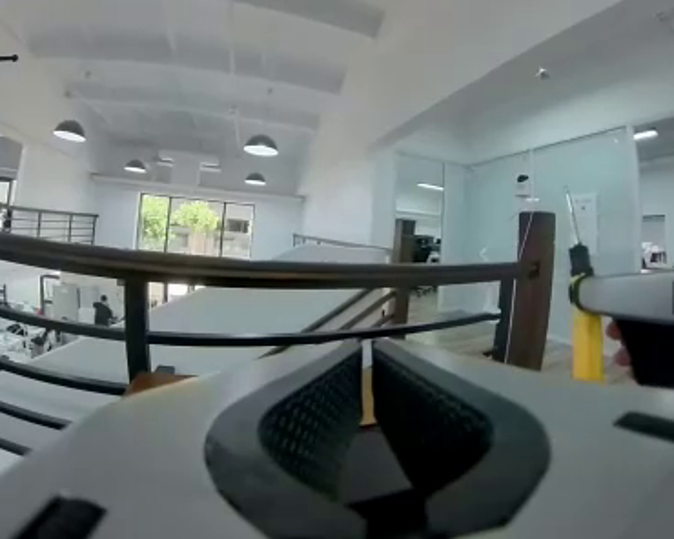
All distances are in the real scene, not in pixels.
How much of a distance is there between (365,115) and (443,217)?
1940 millimetres

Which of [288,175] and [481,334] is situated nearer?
[481,334]

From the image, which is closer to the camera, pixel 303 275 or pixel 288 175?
pixel 303 275

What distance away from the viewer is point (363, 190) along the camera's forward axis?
3.697m

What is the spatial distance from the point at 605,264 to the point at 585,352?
3273 mm

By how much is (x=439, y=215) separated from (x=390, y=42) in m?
2.577

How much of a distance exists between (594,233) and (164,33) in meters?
6.161

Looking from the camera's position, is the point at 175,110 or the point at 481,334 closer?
the point at 481,334

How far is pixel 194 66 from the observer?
328.5 cm

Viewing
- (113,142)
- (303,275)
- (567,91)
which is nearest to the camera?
(303,275)

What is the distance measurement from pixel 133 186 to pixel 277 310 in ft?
18.589

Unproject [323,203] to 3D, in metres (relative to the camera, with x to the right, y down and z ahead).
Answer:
(-0.270, -1.233, 5.056)

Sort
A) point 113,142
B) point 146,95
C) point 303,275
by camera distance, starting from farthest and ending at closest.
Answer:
point 113,142
point 146,95
point 303,275

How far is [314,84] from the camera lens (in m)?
3.818

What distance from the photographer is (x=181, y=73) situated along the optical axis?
350.2cm

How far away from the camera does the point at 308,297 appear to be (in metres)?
2.480

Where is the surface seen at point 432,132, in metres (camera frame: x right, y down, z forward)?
(1.388, -1.968, 3.486)

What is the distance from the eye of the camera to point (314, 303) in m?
2.481

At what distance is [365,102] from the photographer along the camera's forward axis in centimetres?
298.1

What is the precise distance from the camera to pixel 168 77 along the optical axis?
11.858ft

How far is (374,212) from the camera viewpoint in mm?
3545

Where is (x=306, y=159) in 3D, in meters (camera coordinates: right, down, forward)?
(-0.680, -2.319, 5.534)

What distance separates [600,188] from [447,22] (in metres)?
2.349
